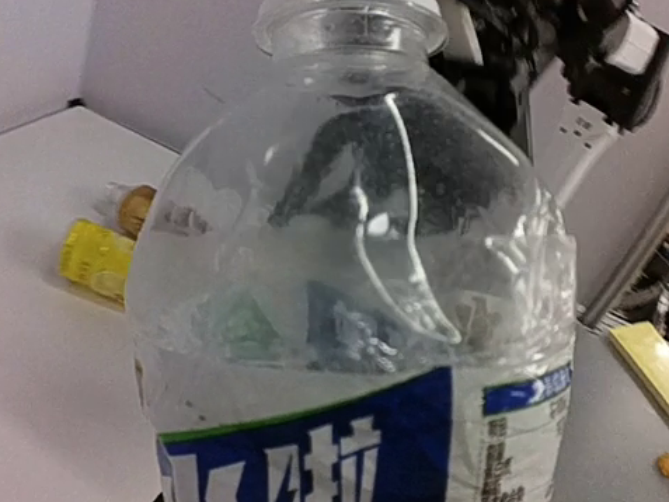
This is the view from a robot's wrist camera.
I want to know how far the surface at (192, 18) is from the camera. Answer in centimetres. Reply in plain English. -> The distance between the lens and the surface at (192, 18) is 70.6 cm.
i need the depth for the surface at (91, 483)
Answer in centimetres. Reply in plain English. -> The surface at (91, 483) has a depth from the camera of 32.3 cm.
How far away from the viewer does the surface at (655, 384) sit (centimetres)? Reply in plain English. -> The surface at (655, 384) is at a depth of 64.3 cm.
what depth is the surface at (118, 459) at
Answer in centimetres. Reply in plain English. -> In camera coordinates, the surface at (118, 459) has a depth of 35.1 cm.
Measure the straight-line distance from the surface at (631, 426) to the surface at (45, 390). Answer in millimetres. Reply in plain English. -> Measured in 3D, the distance from the surface at (631, 426) to the surface at (45, 390) is 728 mm.
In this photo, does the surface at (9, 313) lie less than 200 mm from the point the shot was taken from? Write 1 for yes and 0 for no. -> 0
